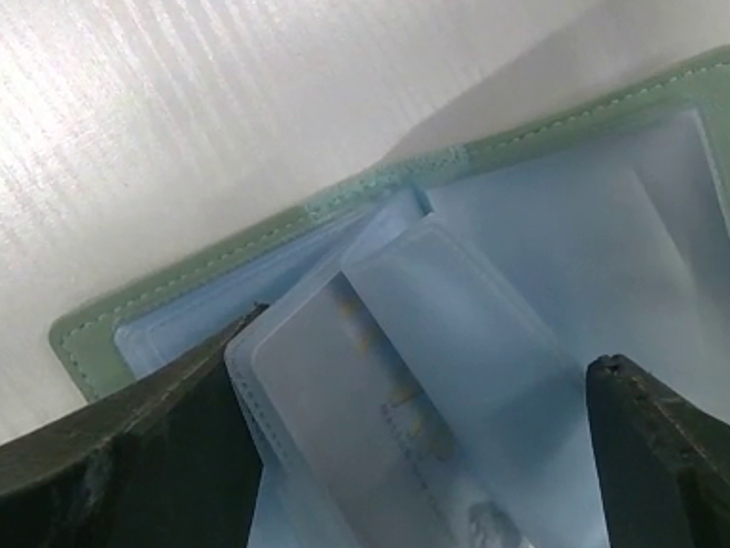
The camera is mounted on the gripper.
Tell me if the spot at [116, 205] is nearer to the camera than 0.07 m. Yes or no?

no

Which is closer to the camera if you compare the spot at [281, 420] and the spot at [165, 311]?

the spot at [281, 420]

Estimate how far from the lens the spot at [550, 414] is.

about 0.153 m

